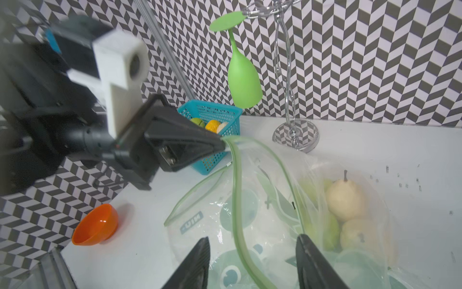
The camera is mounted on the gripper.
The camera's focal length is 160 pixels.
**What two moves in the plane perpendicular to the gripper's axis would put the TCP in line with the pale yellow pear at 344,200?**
Right 0.186 m and down 0.123 m

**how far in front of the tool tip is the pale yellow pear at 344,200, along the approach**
About 0.166 m

